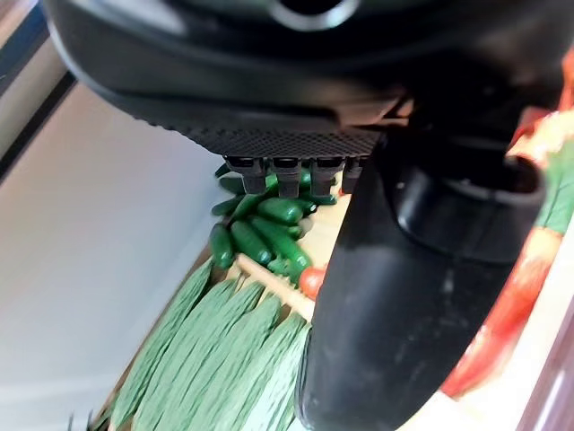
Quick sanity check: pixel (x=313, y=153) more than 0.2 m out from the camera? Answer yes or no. no
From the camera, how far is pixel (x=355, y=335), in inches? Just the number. 2.4
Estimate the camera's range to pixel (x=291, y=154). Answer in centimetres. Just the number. 9.7
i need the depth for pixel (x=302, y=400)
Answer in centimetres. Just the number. 8.5
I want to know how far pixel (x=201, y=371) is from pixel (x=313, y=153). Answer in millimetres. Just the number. 428
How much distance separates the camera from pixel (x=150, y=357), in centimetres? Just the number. 49.3
